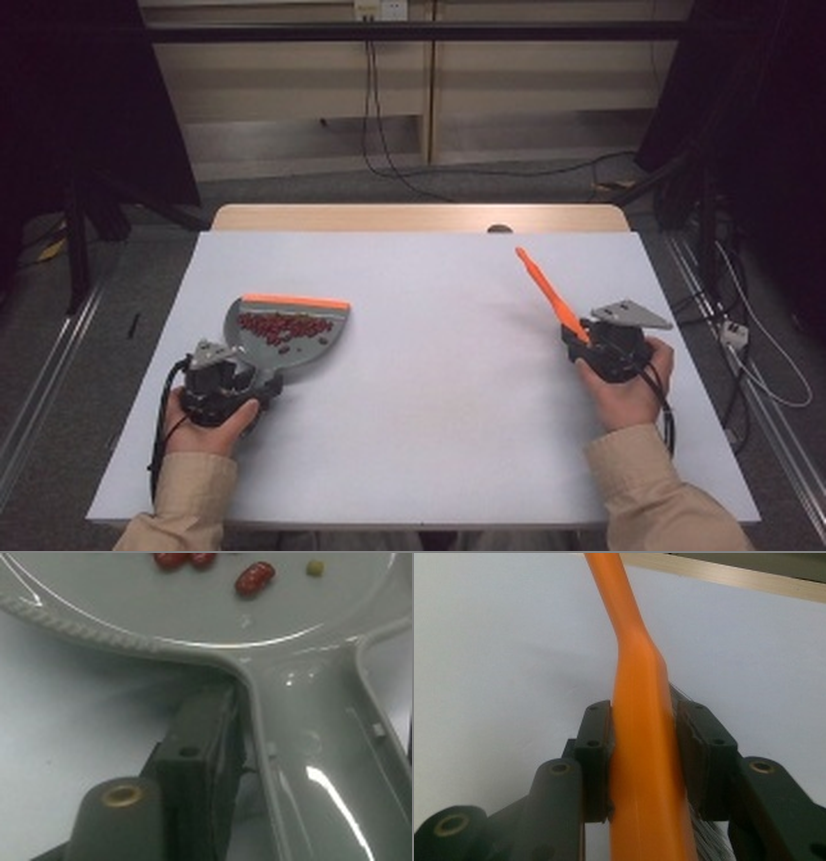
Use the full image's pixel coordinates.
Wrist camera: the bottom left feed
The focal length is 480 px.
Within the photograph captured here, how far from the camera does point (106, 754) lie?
12.8 centimetres

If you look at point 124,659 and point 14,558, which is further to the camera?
point 14,558

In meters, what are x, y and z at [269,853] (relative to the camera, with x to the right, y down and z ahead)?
(0.015, 0.034, 0.112)

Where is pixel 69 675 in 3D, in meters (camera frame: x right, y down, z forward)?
(-0.037, -0.009, 0.139)

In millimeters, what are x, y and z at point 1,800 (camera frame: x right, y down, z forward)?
(-48, 22, 123)

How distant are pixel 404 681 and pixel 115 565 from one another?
9.4 centimetres

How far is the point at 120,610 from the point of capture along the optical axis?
14.1 cm

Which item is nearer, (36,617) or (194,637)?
(36,617)

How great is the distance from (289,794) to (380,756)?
0.02 metres

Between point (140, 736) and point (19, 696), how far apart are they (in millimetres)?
34

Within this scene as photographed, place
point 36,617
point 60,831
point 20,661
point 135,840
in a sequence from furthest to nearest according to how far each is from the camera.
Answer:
point 20,661 > point 60,831 > point 36,617 > point 135,840

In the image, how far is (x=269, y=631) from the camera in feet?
0.46

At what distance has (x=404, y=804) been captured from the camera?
0.08 metres

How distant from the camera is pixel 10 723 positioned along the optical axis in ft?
0.43

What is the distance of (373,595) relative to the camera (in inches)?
5.90

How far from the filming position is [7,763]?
0.417 feet

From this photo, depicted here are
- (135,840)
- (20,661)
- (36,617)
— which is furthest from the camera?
(20,661)

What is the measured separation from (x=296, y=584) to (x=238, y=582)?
0.02m

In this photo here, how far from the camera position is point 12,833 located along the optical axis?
4.69 inches

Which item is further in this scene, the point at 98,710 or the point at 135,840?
the point at 98,710

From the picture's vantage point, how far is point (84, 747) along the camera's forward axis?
0.424 ft

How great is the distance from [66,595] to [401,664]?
0.10 meters

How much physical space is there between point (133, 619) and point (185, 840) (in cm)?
8.1
